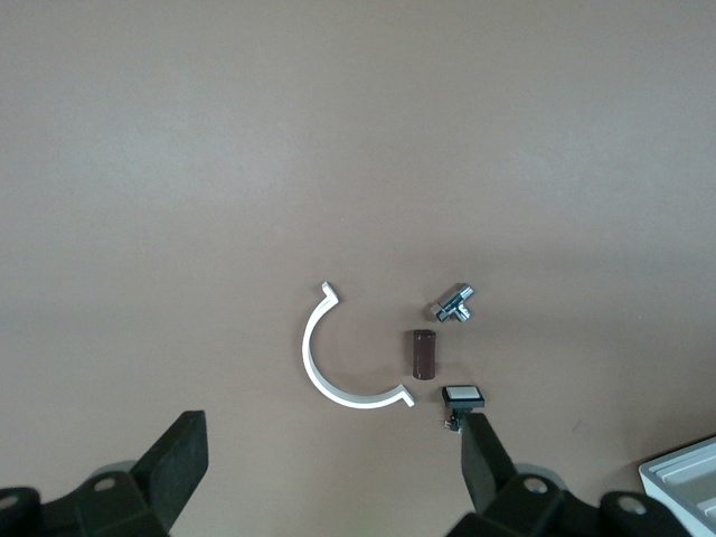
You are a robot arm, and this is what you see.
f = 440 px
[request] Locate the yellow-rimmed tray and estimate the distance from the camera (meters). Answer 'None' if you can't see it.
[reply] None
[request] Is the surface at [144, 479] in front of the surface at [573, 434], as seen from the camera? (yes/no)
[reply] yes
[request] Range to the surface at [669, 385], in meters? Leave out the unit.
[reply] 0.610
[request] I'd like the distance from the camera to the white clip. Measure in meters. Leave out the unit. Answer 'None' if you can't see it.
[reply] 0.565
